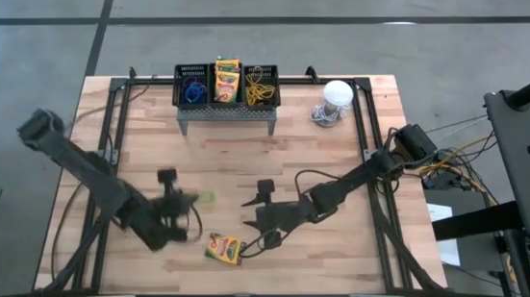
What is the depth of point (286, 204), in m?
0.82
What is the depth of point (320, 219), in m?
0.75
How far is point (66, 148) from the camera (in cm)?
64.0
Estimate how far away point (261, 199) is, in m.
0.85
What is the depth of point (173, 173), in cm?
76.4
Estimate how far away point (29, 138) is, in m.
0.67
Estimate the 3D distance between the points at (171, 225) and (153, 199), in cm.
9.0
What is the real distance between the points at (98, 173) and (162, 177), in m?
0.17
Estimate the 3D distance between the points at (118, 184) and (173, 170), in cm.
14.8
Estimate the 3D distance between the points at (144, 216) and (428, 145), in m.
0.63
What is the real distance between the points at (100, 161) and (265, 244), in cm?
52.3
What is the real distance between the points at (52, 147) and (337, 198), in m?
0.65
